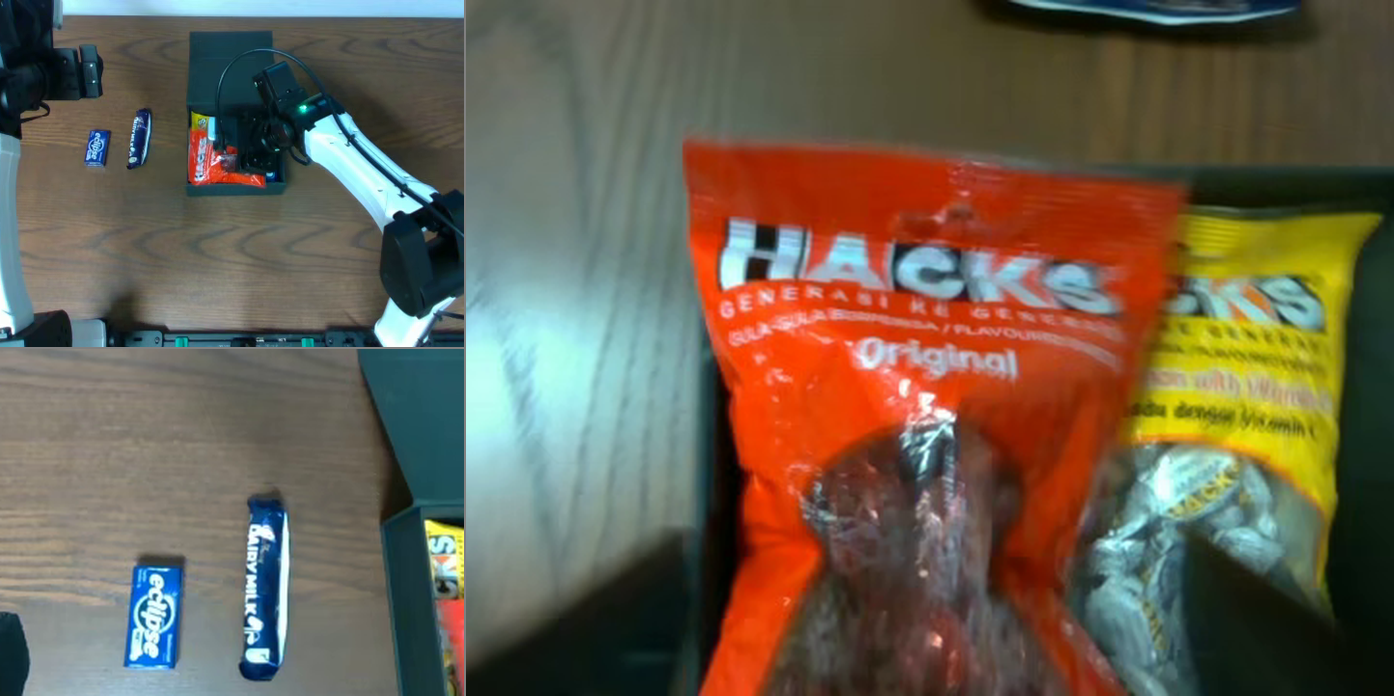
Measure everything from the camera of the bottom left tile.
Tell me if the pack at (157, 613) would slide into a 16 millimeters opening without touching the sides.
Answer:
no
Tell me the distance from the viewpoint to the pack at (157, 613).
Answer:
390 millimeters
